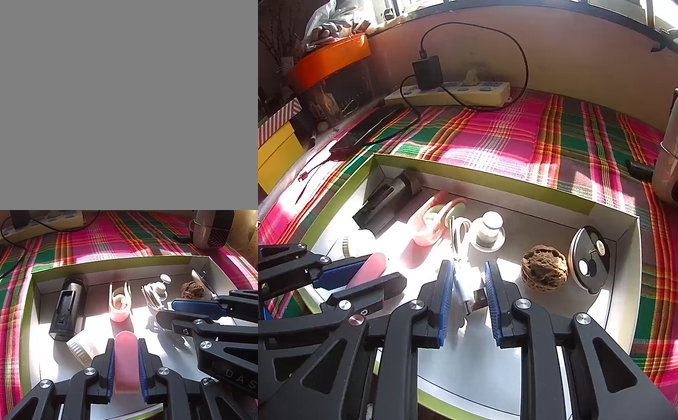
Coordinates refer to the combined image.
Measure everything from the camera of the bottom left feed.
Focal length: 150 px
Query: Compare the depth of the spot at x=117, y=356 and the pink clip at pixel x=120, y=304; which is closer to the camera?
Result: spot at x=117, y=356
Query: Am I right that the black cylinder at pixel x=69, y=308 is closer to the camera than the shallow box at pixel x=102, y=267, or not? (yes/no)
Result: Yes
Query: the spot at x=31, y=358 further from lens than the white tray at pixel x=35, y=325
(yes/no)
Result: No
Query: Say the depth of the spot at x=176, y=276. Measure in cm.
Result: 20
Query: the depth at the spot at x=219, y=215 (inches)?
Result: 8
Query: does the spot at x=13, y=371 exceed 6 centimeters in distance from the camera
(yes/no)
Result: Yes
